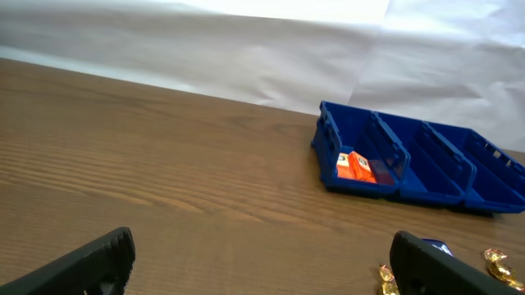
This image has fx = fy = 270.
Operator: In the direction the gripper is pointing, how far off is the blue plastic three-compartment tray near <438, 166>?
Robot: 313 millimetres
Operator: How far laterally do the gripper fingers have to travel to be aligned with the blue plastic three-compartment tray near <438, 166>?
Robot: right 272 millimetres
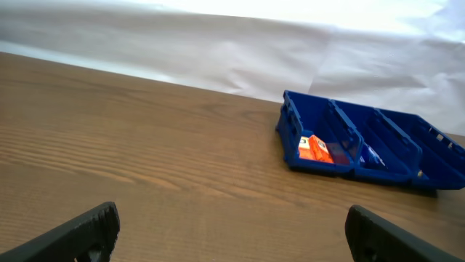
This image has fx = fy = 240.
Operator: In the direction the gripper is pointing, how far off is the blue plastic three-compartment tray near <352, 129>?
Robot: 284 millimetres
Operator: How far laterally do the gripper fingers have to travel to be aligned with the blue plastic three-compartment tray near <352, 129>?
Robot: right 186 millimetres
